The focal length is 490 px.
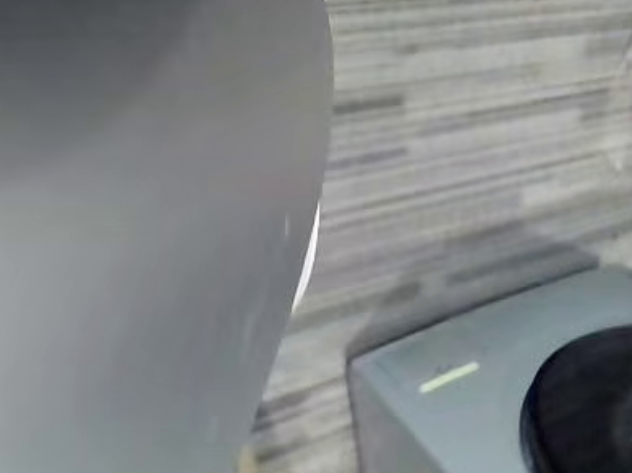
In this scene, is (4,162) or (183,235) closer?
(4,162)

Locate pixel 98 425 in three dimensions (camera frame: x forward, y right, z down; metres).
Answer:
(0.069, -0.031, 0.027)

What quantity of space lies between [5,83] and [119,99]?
0.63 inches

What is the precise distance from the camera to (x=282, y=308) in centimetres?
11.0

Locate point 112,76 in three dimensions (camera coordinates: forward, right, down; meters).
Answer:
(0.082, -0.033, -0.026)

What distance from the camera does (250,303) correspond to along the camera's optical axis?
3.86 inches

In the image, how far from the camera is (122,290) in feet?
0.239

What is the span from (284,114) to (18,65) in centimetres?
5.0

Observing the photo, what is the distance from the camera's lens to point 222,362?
90mm

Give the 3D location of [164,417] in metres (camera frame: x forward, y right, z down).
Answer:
(0.077, -0.024, 0.028)

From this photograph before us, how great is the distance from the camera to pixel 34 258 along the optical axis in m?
0.065

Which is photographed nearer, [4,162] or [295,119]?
[4,162]

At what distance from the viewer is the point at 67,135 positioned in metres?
0.070

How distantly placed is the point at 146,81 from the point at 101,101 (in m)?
0.019

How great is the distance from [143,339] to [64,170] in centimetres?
2.6

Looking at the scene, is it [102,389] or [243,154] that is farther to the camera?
[243,154]

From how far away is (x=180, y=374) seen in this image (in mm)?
79

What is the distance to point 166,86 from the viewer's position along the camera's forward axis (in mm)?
83

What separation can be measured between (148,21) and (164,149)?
0.021 m

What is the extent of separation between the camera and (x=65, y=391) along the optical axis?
66 mm
